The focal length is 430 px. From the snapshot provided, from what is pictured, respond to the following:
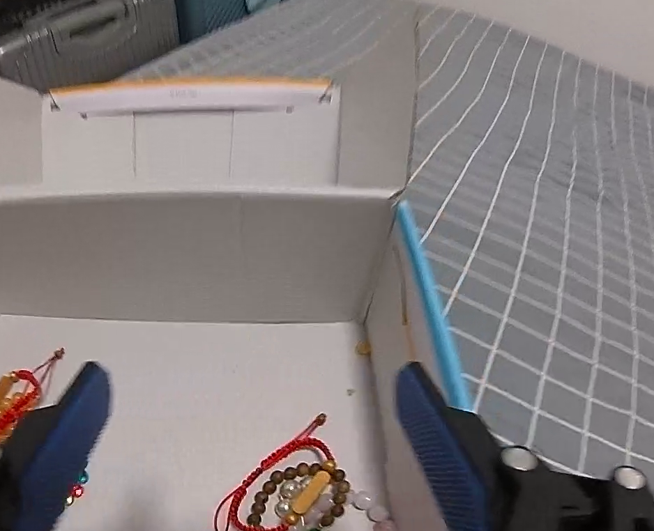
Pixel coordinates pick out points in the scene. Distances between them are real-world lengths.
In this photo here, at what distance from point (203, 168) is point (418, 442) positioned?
1.309 feet

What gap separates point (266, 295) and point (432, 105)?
0.51 metres

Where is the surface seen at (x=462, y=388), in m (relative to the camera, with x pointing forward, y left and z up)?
(0.167, -0.057, -0.050)

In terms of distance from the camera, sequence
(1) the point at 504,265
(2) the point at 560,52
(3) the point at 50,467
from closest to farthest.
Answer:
1. (3) the point at 50,467
2. (1) the point at 504,265
3. (2) the point at 560,52

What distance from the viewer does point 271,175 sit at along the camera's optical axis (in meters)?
0.45

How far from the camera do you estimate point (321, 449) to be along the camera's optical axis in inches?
9.55

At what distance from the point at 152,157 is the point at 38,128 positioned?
145mm

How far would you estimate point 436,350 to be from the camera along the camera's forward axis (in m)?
0.18

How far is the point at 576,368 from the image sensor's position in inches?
12.40

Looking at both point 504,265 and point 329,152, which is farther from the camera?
point 329,152

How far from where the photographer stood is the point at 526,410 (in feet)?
0.93

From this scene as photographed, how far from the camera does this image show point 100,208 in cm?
22.4

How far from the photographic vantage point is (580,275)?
15.88 inches

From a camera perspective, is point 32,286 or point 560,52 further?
point 560,52

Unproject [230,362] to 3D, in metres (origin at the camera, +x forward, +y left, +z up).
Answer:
(0.289, 0.066, -0.068)

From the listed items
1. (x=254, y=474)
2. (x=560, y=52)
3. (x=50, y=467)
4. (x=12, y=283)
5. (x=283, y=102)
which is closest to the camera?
(x=50, y=467)

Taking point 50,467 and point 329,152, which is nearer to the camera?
point 50,467

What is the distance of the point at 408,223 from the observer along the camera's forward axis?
231mm

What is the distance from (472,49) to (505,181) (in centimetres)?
48.9

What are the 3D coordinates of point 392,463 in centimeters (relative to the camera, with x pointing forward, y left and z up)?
(23.6, -4.2, -11.7)

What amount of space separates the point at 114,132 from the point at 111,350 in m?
0.26

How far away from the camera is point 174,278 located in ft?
0.89

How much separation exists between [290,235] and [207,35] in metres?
0.75
